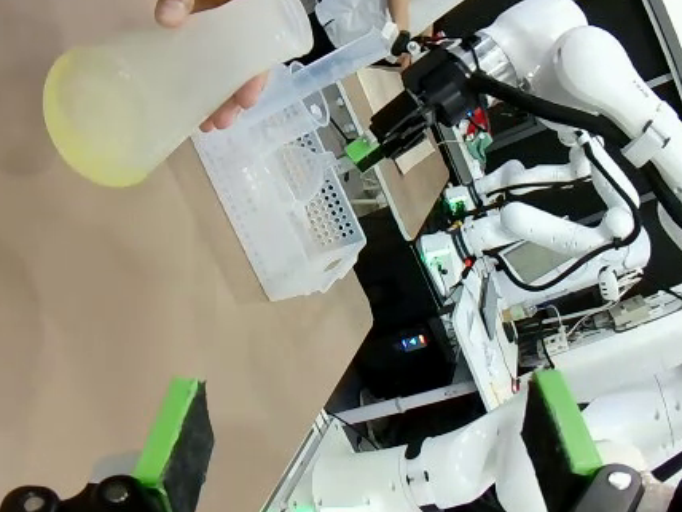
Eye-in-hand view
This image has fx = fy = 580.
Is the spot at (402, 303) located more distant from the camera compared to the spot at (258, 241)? yes
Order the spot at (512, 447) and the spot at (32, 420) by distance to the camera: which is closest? spot at (32, 420)
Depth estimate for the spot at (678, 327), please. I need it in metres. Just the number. 3.942
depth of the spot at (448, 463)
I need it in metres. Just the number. 0.774
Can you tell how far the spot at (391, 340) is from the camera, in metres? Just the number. 2.804
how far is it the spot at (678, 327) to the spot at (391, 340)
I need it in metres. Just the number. 2.634
